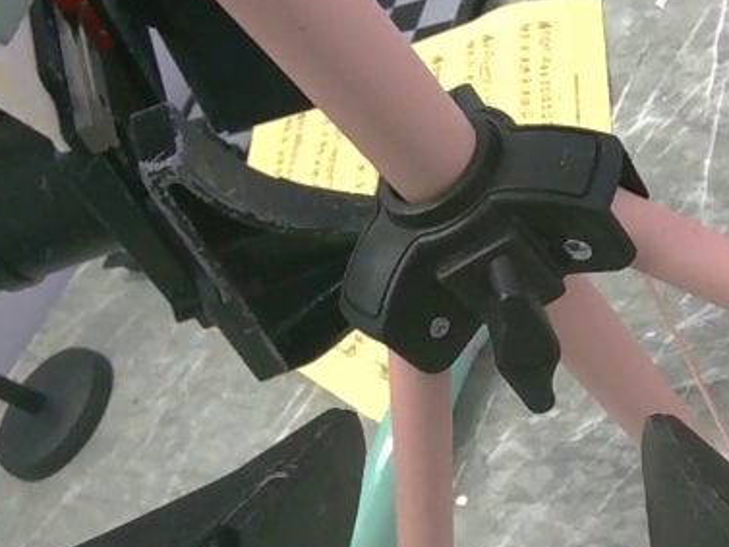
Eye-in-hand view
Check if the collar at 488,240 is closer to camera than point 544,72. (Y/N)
Y

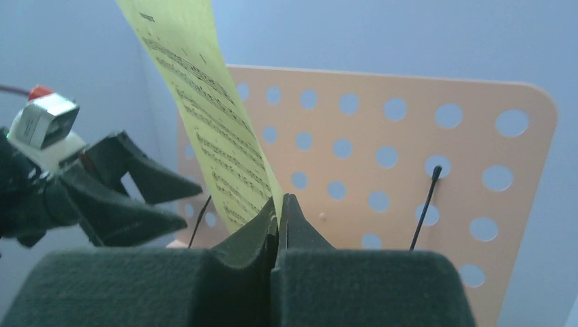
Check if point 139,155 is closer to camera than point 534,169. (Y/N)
N

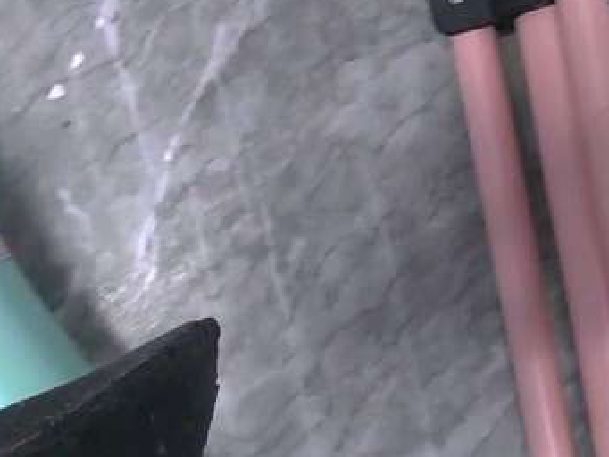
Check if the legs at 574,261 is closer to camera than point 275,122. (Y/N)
Y

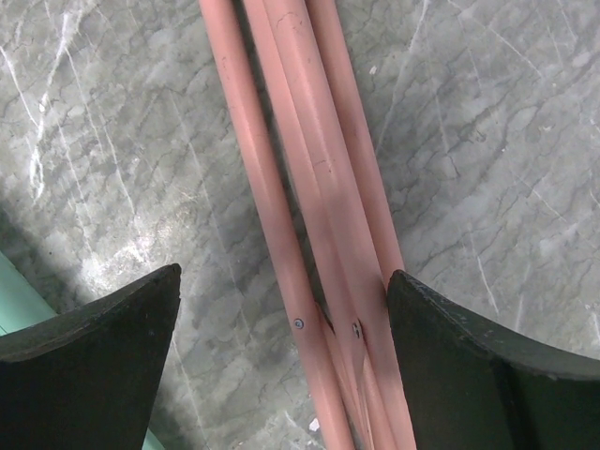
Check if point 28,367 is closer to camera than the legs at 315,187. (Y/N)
Y

